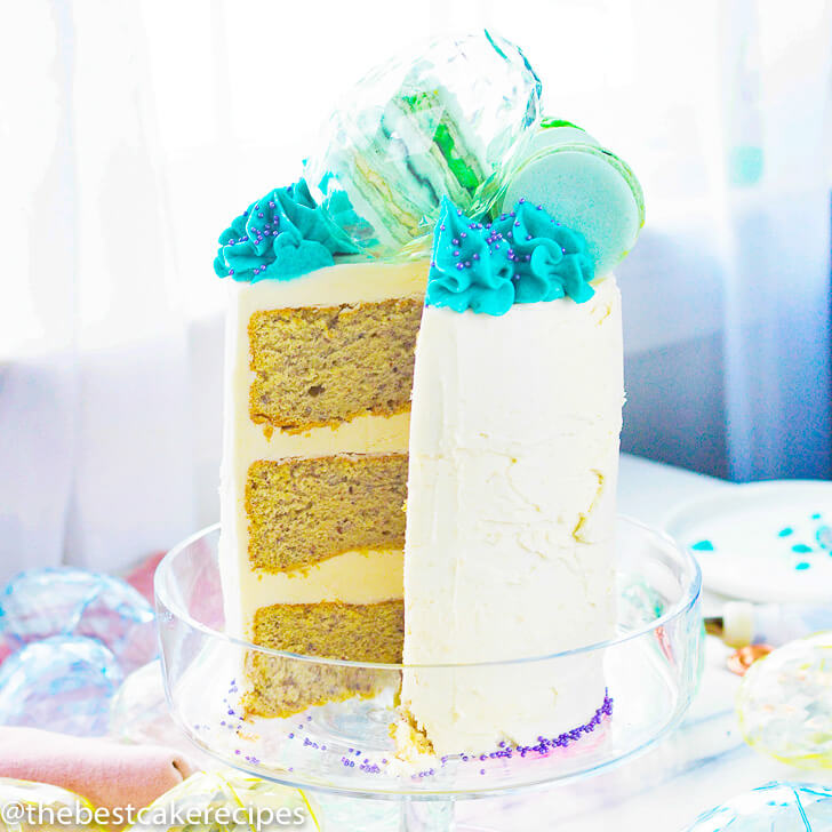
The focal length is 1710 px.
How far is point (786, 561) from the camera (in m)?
1.012
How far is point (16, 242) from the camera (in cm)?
98.9
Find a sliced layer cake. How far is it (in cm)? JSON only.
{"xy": [317, 470], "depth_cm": 68.6}
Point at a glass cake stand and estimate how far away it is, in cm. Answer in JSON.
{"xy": [361, 724], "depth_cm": 63.1}
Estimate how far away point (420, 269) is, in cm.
65.6
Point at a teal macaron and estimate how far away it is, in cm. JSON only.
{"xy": [581, 190], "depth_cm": 60.4}
